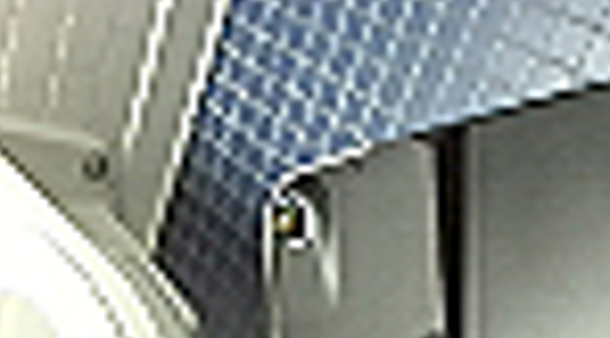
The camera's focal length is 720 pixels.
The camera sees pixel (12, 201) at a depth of 89 cm.
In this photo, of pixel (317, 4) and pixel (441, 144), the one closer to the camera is pixel (441, 144).
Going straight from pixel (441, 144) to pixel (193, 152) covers 74 cm.
